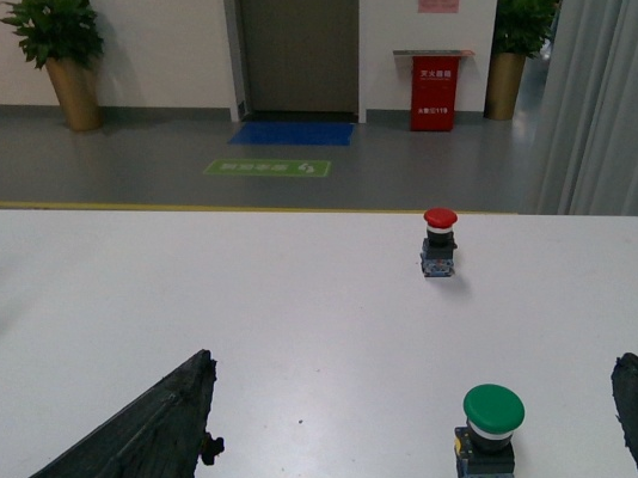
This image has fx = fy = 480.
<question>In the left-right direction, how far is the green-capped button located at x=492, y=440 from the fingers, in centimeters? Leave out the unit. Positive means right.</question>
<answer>6.9</answer>
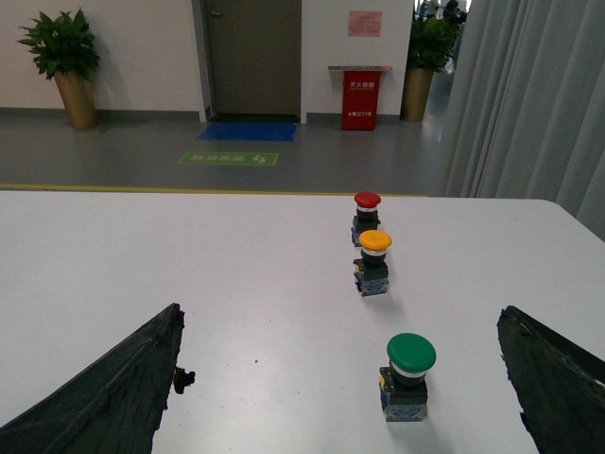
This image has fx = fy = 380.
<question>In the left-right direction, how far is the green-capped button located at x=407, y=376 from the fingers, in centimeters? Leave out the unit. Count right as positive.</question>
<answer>7.2</answer>
